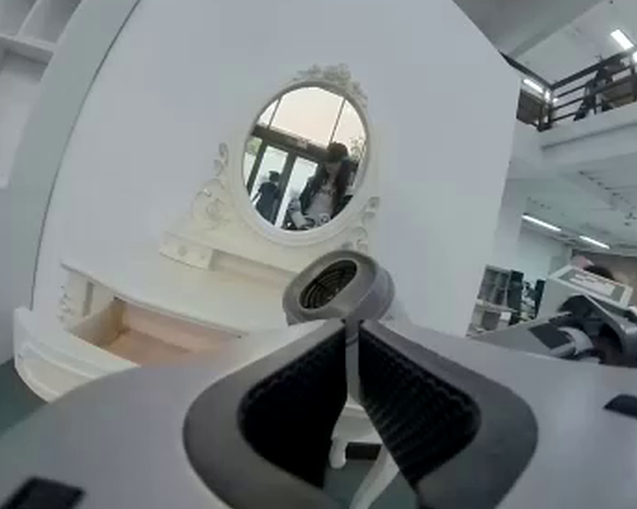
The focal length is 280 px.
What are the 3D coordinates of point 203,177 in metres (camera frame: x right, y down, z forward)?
(-0.415, -0.258, 0.956)

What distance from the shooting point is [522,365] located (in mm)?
64

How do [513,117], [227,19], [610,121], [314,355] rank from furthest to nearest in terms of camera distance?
[610,121]
[513,117]
[227,19]
[314,355]

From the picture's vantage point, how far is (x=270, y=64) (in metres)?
0.889

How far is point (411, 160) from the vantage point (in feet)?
3.196

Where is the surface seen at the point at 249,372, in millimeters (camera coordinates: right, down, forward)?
(-19, 33, 80)

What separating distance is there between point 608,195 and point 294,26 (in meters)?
4.575

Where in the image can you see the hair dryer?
[337, 290]

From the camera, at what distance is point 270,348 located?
0.303ft

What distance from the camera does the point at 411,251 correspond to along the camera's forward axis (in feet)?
3.377

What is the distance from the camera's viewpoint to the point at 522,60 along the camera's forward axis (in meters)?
3.207

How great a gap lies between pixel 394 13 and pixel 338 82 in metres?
0.450

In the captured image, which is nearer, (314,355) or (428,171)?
(314,355)

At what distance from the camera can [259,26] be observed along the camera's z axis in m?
0.859

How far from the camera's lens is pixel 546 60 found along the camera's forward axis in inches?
117.68

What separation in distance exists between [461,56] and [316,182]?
87.3cm

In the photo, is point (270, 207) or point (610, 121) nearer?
point (270, 207)

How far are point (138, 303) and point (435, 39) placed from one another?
1383mm
